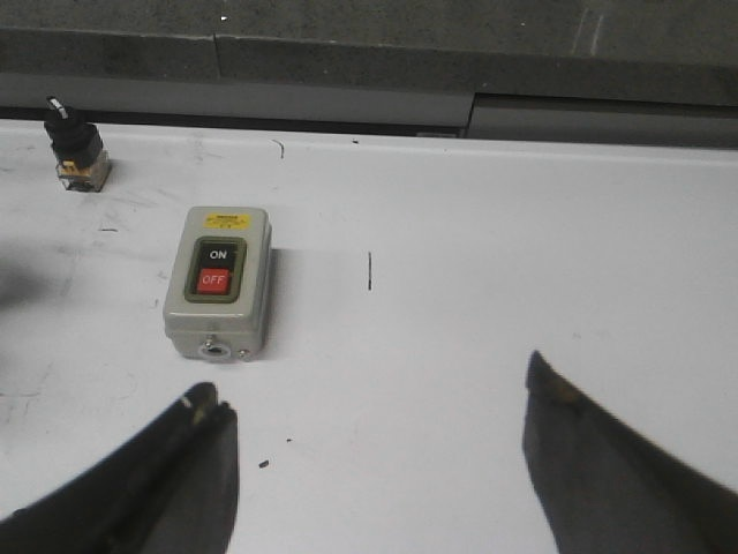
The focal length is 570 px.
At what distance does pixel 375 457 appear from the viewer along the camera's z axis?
343 millimetres

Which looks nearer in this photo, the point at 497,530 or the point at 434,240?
the point at 497,530

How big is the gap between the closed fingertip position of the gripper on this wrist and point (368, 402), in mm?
255

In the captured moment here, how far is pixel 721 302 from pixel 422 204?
0.24 m

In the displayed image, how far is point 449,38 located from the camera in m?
0.47

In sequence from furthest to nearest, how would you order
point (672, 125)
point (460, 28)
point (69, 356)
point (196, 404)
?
point (672, 125) → point (460, 28) → point (69, 356) → point (196, 404)

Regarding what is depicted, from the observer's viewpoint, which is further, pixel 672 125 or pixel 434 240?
pixel 672 125

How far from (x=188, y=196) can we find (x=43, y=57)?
0.532 ft

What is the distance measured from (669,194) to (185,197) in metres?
0.42

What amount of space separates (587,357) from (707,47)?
298 mm

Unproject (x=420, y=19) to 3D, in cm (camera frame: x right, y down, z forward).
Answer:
(4.7, -21.0, 49.2)

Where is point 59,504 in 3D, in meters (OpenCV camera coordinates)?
(-0.039, 0.030, 0.072)

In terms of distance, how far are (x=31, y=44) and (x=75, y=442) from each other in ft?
1.05

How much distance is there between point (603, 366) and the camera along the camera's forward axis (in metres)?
0.39

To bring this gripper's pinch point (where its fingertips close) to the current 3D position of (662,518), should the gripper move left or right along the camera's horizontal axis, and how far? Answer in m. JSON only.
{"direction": "right", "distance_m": 0.031}

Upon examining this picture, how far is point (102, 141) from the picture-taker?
46.6 centimetres

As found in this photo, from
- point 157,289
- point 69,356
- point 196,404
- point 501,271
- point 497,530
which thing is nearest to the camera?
point 196,404

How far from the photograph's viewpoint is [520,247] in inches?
18.05

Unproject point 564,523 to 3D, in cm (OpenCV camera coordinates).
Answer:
(3.3, 4.3, 9.6)

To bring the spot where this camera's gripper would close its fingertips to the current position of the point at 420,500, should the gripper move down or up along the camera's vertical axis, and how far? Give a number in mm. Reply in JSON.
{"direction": "down", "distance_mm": 104}

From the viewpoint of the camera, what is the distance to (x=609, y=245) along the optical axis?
46.5 cm

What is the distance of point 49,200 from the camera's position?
46.1 centimetres

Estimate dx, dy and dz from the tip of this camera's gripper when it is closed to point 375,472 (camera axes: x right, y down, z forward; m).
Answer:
(0.003, 0.092, 0.220)

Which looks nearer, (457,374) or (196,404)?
(196,404)

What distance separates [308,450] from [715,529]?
0.989 feet

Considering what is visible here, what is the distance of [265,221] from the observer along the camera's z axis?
1.296 ft

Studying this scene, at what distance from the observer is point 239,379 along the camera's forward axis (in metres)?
0.37
